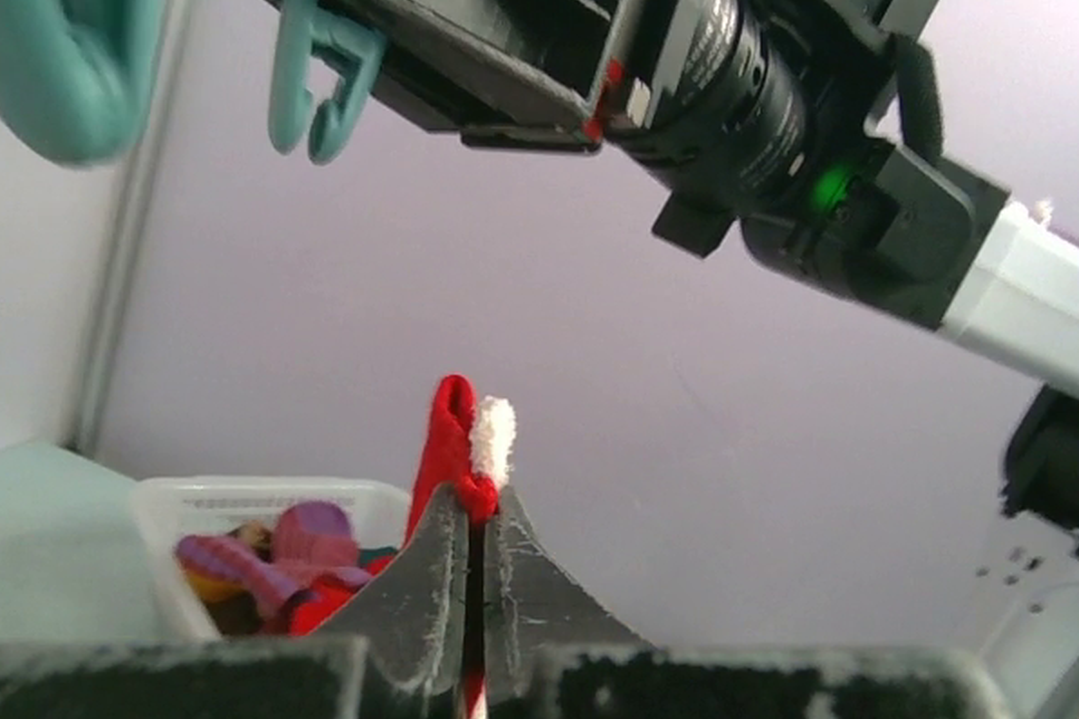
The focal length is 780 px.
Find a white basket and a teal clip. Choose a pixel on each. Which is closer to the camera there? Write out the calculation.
White basket: pixel (203, 504), depth ≈ 63.6 cm
Teal clip: pixel (326, 37), depth ≈ 16.6 cm
Comparison: 16.6 < 63.6
Closer: teal clip
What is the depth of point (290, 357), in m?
0.82
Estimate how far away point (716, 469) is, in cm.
76.7
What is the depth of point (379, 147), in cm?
75.4
